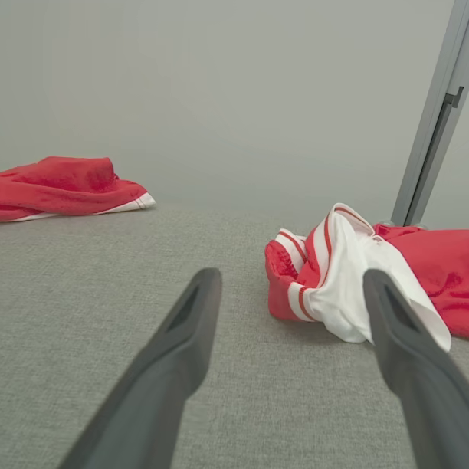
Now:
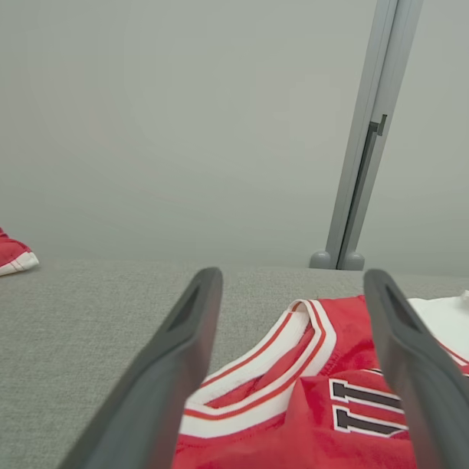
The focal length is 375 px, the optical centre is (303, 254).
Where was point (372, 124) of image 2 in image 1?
[448, 96]
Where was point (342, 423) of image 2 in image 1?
hidden
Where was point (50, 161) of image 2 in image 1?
[150, 123]
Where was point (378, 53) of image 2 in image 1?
[459, 25]
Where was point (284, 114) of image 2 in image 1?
[363, 84]
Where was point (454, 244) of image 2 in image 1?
out of view
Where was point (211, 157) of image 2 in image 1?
[290, 124]
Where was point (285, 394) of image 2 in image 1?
hidden
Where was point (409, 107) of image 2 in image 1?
out of view
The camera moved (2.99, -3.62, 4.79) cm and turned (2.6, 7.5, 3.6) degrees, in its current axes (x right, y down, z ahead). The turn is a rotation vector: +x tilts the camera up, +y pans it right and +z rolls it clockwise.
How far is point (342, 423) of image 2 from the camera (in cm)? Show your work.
Match in image 1: hidden, so can't triangulate
Estimated depth: about 20.2 cm
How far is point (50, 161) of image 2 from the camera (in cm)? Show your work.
Match in image 1: (150, 123)
Lens distortion: too large to triangulate
Estimated depth: about 59.2 cm
